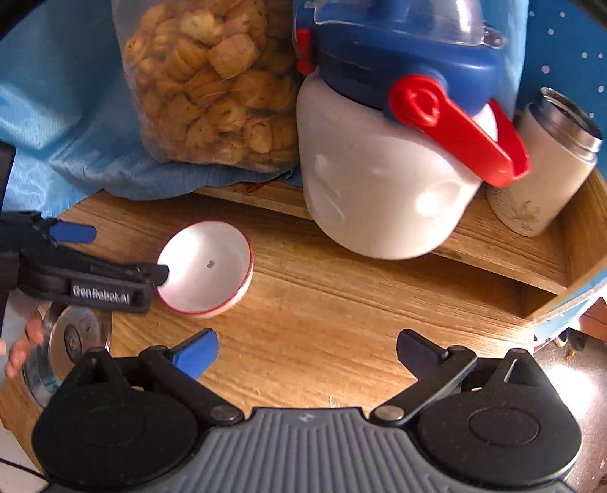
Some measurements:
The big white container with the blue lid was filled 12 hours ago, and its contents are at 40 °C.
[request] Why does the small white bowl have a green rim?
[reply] The rim of the small white bowl is actually red, not green.
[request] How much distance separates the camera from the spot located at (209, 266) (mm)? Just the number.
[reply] 250
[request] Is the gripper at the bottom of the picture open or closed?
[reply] Wide open
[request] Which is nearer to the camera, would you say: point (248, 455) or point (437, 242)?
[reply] point (248, 455)
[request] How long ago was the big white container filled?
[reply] The big white container was filled 12 hours ago.
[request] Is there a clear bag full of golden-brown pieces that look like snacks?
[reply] Yes, a clear bag of golden-brown, snack-like pieces is at the top of the view.
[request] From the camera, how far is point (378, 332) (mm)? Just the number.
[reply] 221
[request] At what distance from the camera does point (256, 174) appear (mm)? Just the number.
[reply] 215
